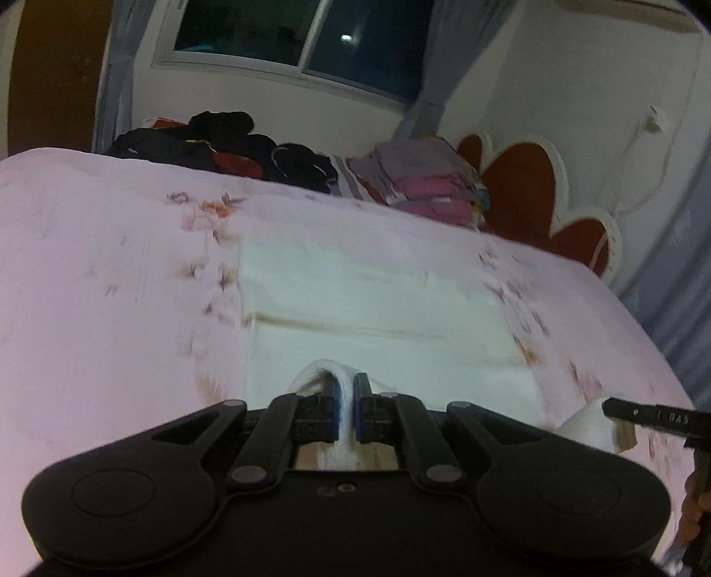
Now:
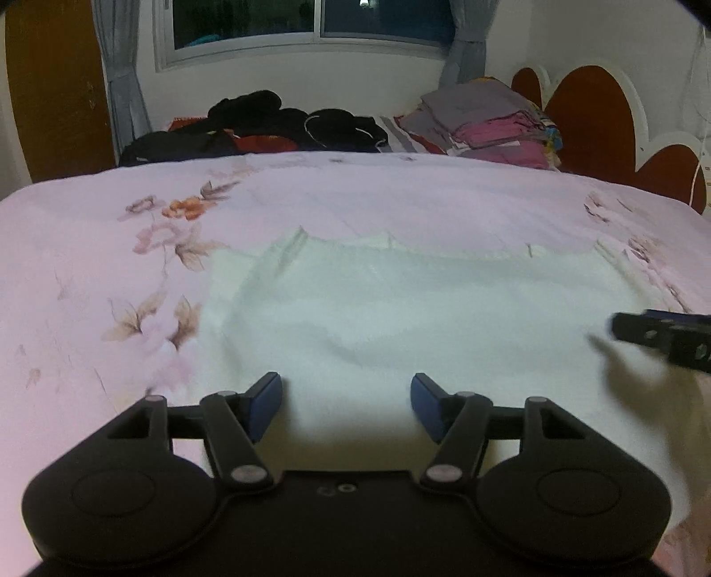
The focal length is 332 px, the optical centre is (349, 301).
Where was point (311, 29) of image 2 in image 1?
[296, 63]
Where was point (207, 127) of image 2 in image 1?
[187, 134]
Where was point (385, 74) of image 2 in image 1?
[348, 118]
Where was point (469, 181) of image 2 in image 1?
[397, 227]
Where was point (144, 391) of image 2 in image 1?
[207, 307]
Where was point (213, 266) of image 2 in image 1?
[240, 249]
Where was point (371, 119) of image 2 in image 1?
[328, 158]
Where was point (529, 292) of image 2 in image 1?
[422, 296]
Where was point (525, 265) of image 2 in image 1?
[422, 282]
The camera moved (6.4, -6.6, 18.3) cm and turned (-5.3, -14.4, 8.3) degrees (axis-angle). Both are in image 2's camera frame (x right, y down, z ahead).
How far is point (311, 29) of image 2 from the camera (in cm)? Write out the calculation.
Match in image 1: (296, 63)
Lens distortion: too large to triangulate
Depth ≈ 133.0 cm
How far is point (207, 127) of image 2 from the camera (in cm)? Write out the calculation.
Match in image 1: (187, 134)
Lens distortion: too large to triangulate
Depth ≈ 109.9 cm
